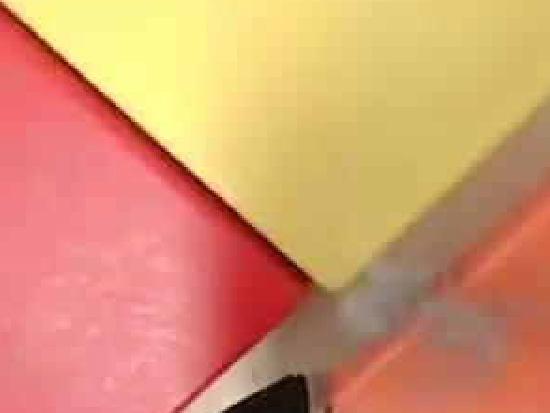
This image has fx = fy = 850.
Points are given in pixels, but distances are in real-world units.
Estimate the distance that separates the spot at (370, 378) and the spot at (280, 111). Answer: 0.040 m
Estimate, in the real 3D scene, the distance from the orange parallelogram located at (462, 367) to the large yellow triangle located at (320, 30). Answer: 0.049 m
Can you tell how far the orange parallelogram located at (462, 367) is from the camera? Answer: 0.114 m
